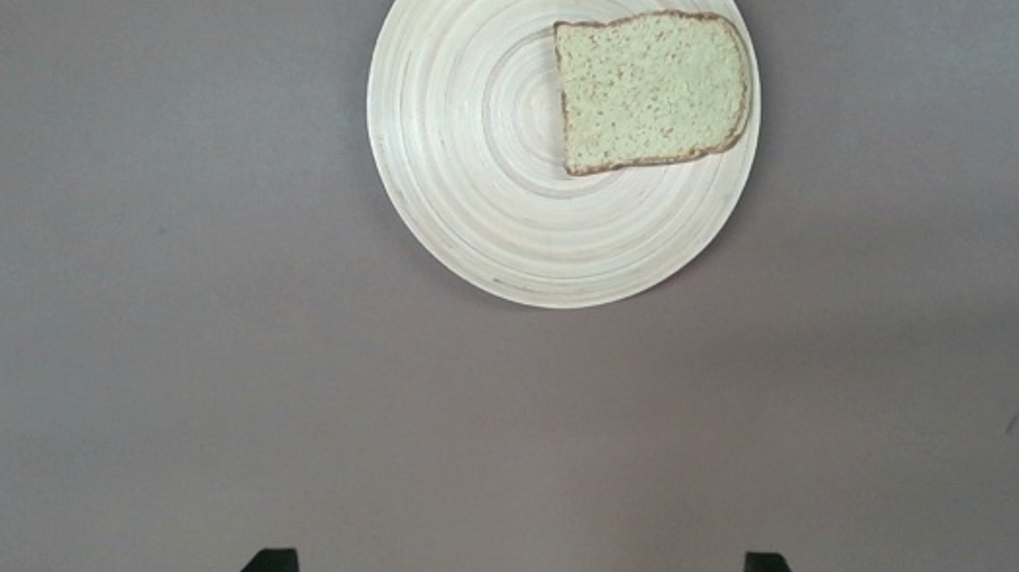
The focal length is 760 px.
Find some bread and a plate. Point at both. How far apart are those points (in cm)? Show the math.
Bread: pixel (655, 82), depth ~ 56.8 cm
Plate: pixel (466, 109), depth ~ 60.5 cm
Gap in the image plane ~ 14.8 cm
Depth gap = 60.5 - 56.8 = 3.7 cm
Total distance = sqrt(gap in the image plane**2 + depth gap**2) = sqrt(14.8**2 + 3.7**2) = 15.3 cm
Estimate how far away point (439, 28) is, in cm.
58.3
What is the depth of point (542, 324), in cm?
65.0
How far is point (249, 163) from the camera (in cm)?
63.0
